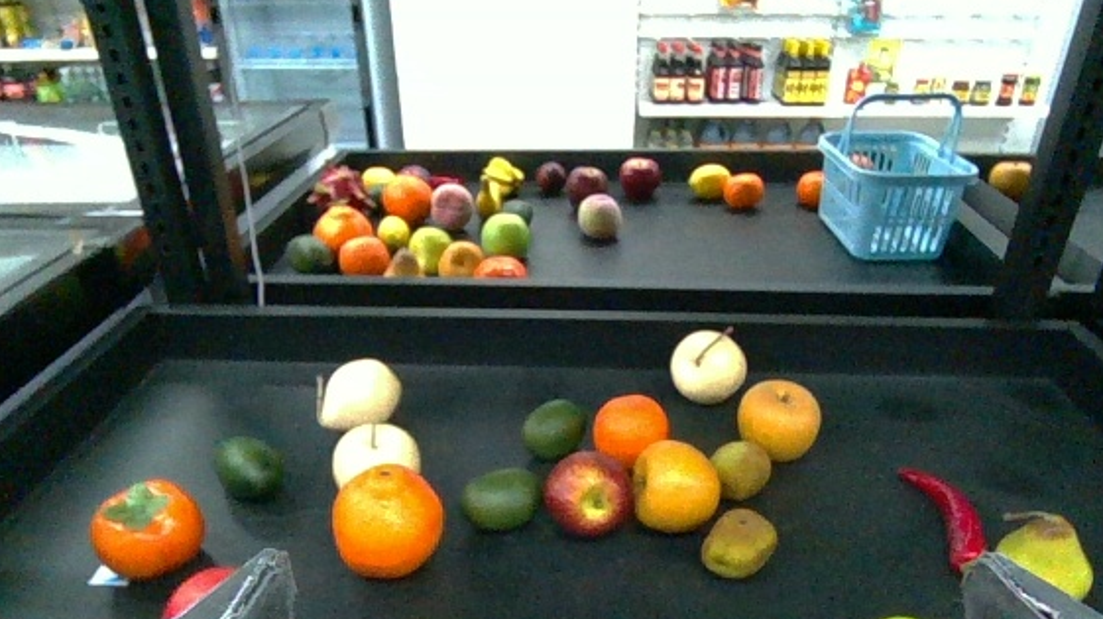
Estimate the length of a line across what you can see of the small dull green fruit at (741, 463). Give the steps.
Actual size ≈ 5.9 cm
Edge pixels: (734, 440), (752, 496)
Size in the image = √((752 - 734)² + (496 - 440)²) = 59 px
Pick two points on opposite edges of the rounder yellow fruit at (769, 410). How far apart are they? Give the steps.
Actual size ≈ 9.3 cm
Edge pixels: (743, 392), (814, 442)
Size in the image = √((814 - 743)² + (442 - 392)²) = 87 px
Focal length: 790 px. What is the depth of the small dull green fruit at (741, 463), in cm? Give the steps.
Depth = focal length × actual size / size in the image = 790 × 5.9 / 59 = 79.0 cm
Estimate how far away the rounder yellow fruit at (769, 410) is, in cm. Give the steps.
Depth = focal length × actual size / size in the image = 790 × 9.3 / 87 = 84.4 cm
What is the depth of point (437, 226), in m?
1.507
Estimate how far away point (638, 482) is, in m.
0.749
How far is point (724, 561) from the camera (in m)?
0.686
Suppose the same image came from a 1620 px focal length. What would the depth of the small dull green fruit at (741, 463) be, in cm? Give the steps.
Depth = focal length × actual size / size in the image = 1620 × 5.9 / 59 = 162.0 cm
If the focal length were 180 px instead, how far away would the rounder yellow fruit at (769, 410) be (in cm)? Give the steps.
Depth = focal length × actual size / size in the image = 180 × 9.3 / 87 = 19.2 cm
